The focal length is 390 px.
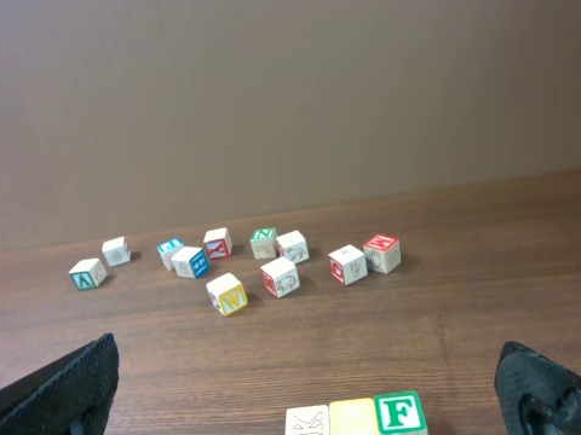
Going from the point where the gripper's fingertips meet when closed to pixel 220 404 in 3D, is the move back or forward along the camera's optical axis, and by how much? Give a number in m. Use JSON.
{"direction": "forward", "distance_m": 0.228}

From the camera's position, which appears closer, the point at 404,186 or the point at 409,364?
the point at 409,364

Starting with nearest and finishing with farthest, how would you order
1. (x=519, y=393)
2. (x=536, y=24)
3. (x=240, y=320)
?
(x=519, y=393), (x=240, y=320), (x=536, y=24)

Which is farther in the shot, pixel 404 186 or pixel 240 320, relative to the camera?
pixel 404 186

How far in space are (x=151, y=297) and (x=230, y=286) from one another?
129 mm

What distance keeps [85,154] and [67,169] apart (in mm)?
47

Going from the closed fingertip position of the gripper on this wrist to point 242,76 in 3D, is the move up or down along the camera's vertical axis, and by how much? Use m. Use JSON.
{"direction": "up", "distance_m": 0.236}

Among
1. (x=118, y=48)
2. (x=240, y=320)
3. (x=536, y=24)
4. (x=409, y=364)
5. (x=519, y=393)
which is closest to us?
(x=519, y=393)

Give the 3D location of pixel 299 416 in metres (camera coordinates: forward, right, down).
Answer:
(0.261, 0.006, 0.133)

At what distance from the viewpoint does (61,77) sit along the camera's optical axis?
59.1 centimetres

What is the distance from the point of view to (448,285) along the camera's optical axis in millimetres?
394

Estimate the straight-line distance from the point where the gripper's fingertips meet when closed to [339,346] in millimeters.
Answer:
272

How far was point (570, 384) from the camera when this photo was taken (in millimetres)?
68

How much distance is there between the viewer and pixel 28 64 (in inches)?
23.10

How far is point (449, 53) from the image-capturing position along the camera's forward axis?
521mm

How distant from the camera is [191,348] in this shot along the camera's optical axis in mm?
391

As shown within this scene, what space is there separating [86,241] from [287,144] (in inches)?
15.88

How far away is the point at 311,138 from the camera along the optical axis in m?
0.59

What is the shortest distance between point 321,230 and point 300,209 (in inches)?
3.59

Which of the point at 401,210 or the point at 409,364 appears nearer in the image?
the point at 409,364

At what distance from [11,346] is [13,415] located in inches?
19.56

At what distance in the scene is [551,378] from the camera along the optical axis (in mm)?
73

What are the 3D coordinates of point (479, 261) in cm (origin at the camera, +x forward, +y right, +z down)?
(41.7, 20.6, 4.8)

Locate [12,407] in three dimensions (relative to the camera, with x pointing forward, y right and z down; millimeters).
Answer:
(65, -45, 31)

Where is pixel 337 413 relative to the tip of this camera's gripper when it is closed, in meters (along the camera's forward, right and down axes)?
(0.161, 0.027, 0.095)

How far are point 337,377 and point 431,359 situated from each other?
79 millimetres

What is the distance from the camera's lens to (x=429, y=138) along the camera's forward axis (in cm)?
57.5
